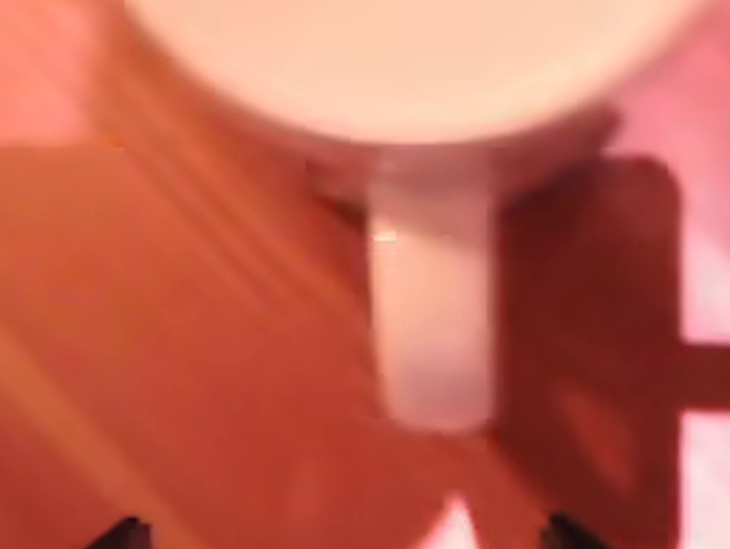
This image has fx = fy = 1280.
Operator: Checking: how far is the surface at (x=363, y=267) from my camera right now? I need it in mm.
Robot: 209 mm.
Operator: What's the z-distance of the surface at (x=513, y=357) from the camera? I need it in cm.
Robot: 21 cm.
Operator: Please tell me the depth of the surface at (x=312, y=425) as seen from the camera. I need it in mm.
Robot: 210 mm.
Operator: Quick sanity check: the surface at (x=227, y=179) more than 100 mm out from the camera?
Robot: Yep.
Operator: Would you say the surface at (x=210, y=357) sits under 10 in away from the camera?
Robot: Yep.
